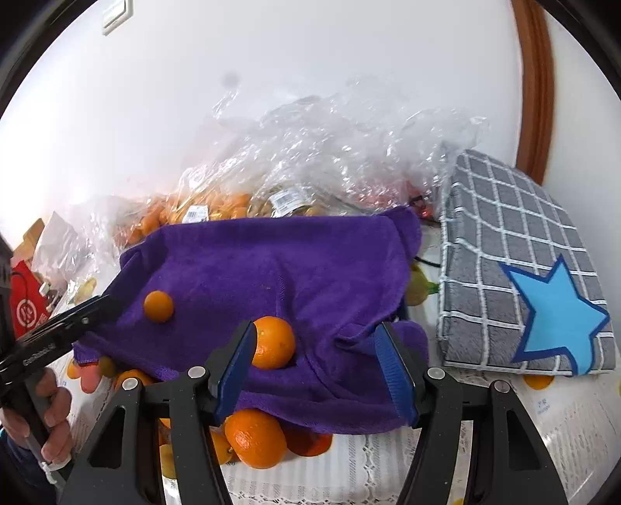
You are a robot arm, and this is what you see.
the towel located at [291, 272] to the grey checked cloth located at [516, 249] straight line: 25.5cm
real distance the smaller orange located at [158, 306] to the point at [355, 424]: 20.4cm
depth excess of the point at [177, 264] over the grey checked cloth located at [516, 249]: 9.2cm
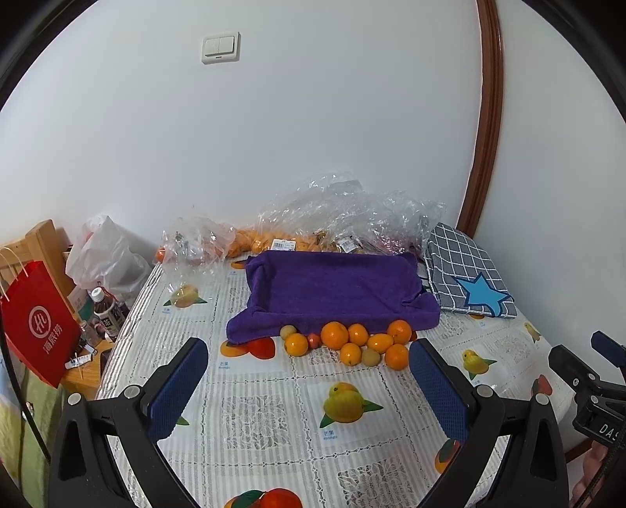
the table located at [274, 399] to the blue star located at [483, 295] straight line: 49.6cm
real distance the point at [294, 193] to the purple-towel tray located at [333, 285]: 27.1cm
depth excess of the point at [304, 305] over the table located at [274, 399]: 15.6cm
